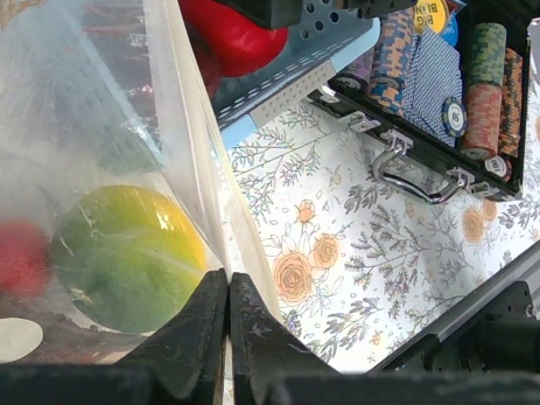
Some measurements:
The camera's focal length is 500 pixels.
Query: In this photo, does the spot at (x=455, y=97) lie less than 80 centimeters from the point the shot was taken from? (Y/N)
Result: Y
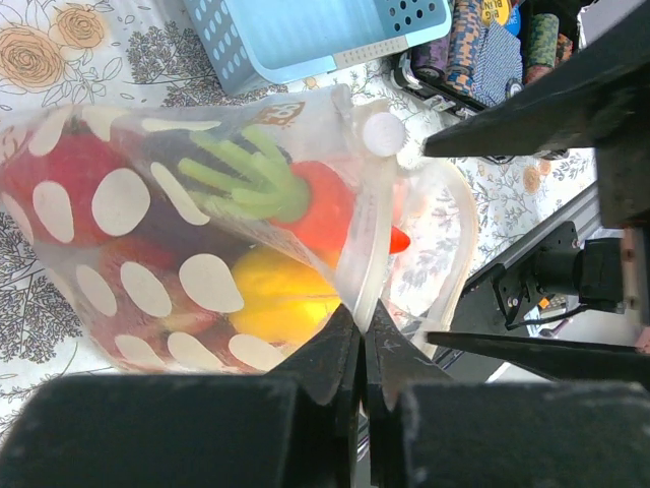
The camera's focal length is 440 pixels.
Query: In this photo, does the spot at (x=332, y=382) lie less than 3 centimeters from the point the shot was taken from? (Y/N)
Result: N
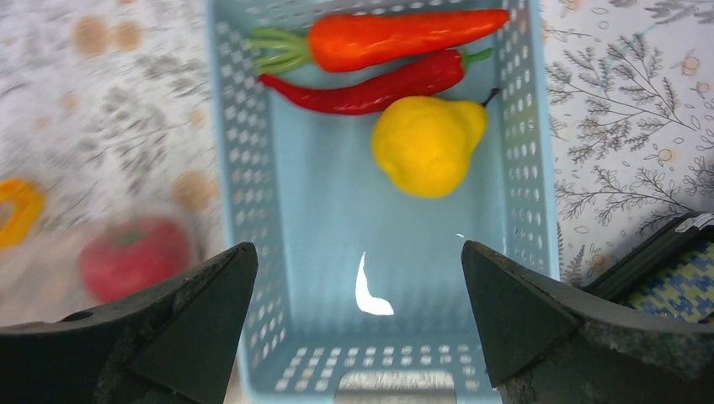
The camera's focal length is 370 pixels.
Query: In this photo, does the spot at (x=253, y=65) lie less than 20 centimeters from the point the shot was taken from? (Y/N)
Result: N
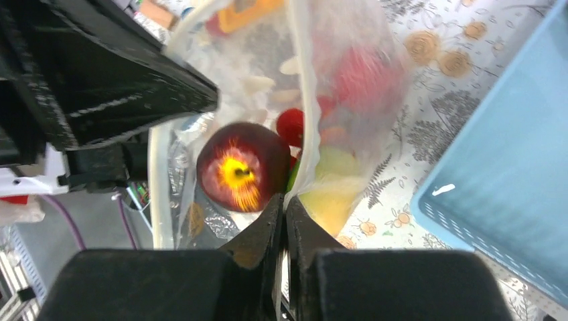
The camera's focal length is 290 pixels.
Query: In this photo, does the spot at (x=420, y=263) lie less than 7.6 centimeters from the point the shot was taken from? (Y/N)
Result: Y
